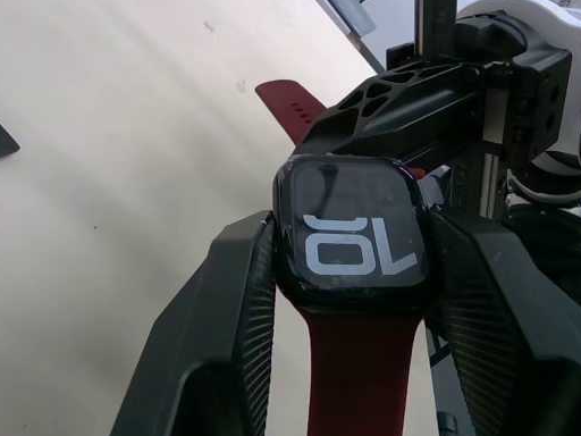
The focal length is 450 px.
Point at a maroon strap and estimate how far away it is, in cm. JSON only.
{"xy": [360, 352], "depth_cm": 9.0}
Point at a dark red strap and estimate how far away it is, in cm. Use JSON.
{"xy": [292, 105], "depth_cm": 17.0}
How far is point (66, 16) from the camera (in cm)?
19.9
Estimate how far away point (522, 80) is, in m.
0.131
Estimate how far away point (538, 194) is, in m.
0.273
